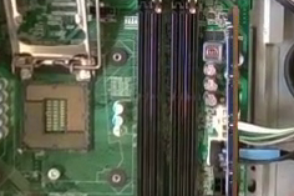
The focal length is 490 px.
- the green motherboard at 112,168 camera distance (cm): 30.6
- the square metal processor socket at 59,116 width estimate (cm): 4.0
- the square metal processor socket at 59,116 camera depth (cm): 30.3
